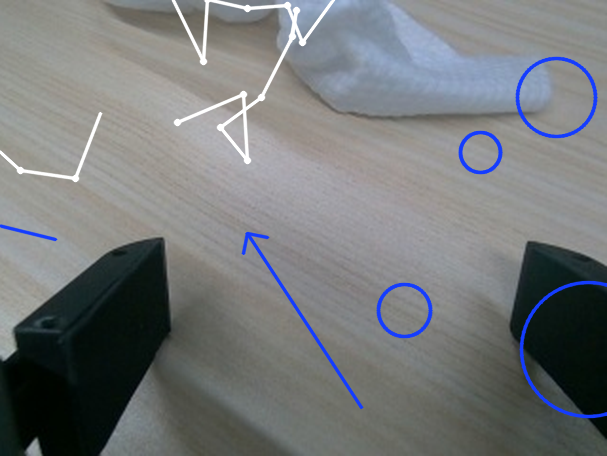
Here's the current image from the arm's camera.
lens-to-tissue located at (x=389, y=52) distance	12.2 cm
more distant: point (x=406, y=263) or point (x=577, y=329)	point (x=406, y=263)
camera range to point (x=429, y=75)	12.3 cm
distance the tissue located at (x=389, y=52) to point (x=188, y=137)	6.6 cm
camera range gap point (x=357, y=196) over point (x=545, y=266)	4.1 cm
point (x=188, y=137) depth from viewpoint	12.8 cm
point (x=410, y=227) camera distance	11.4 cm
